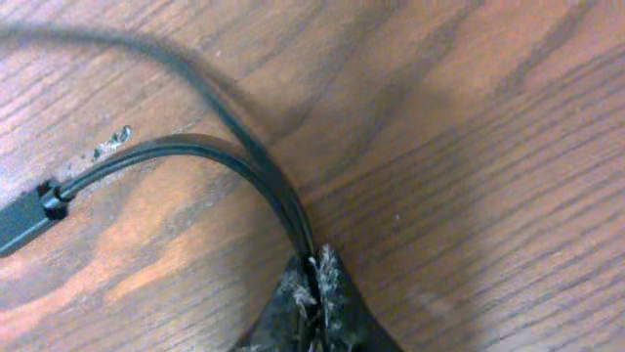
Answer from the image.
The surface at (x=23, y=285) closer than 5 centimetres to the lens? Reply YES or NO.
NO
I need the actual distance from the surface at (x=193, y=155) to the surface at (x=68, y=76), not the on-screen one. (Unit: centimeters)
approx. 6.3 centimetres
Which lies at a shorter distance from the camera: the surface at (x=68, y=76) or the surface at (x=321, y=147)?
the surface at (x=321, y=147)
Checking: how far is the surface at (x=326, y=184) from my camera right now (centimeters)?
approx. 10.0 centimetres
